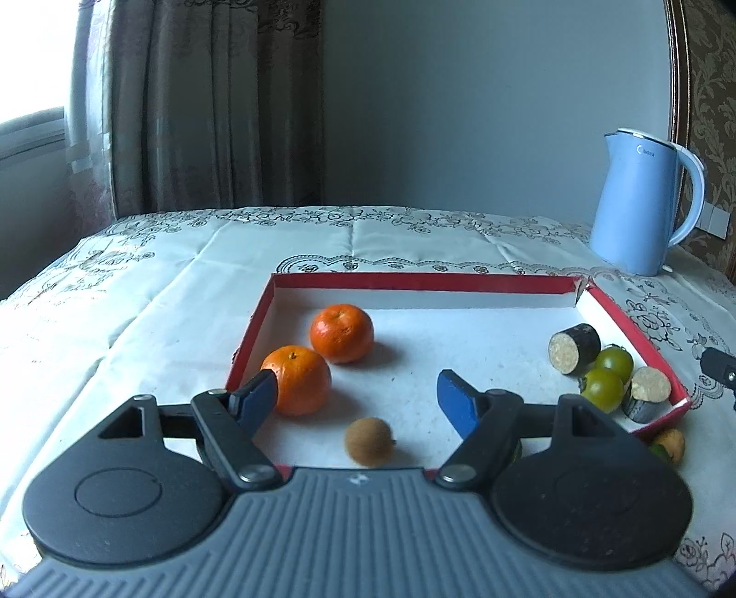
The red-rimmed white tray @ (612, 306) and the spot at (532, 158) are 92.1cm apart.
The real-world distance between the small brown fuzzy fruit @ (370, 442) and the spot at (238, 141) is approximately 90.8cm.
Relative to the camera, the red-rimmed white tray @ (612, 306) sits at a depth of 26.2cm.
The spot at (546, 137) lies at a distance from the spot at (634, 214) of about 67.7cm.
The camera is separated from the small brown fuzzy fruit @ (370, 442) by 15.7cm.
The real-world distance between the spot at (538, 504) and the spot at (365, 477) is approximately 3.4cm.
The camera's distance to the spot at (538, 504) comes out to 4.6cm.
